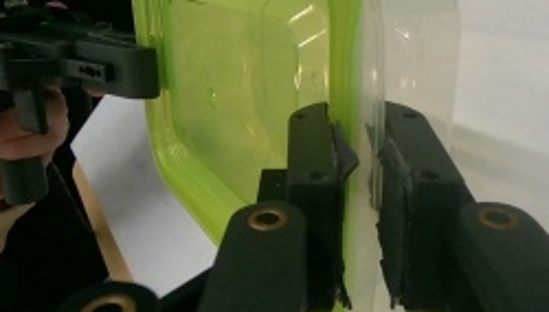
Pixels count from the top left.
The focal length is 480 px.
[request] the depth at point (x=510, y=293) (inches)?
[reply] Judging by eye, point (x=510, y=293) is 2.1 inches from the camera.
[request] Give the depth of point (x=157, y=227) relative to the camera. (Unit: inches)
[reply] Looking through the camera, point (x=157, y=227) is about 12.3 inches away.
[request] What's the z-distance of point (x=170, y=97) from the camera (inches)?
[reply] The photo places point (x=170, y=97) at a depth of 9.9 inches.
